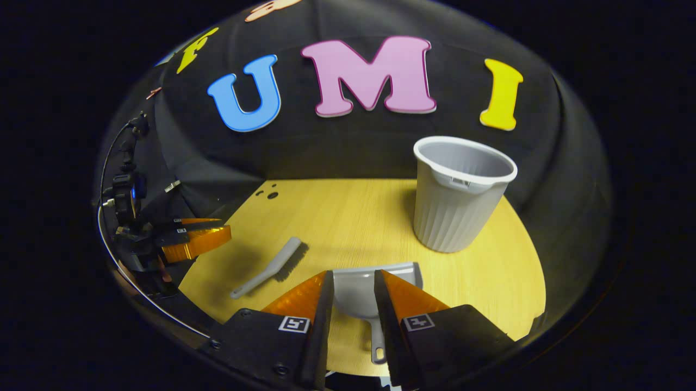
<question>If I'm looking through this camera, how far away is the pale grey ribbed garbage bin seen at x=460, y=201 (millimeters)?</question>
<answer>243 mm</answer>
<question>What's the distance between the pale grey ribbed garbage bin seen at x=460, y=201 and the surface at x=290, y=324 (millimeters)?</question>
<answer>287 mm</answer>
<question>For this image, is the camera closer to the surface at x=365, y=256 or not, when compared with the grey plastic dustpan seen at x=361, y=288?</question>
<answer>no</answer>
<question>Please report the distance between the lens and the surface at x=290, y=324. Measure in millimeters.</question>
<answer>62 mm</answer>
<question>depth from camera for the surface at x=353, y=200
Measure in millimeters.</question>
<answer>609 mm</answer>
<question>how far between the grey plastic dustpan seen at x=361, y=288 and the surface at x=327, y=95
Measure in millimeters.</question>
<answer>537 mm</answer>
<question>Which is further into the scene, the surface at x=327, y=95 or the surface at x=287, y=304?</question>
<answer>the surface at x=327, y=95</answer>
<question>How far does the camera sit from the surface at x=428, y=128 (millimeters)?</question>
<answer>423 mm</answer>
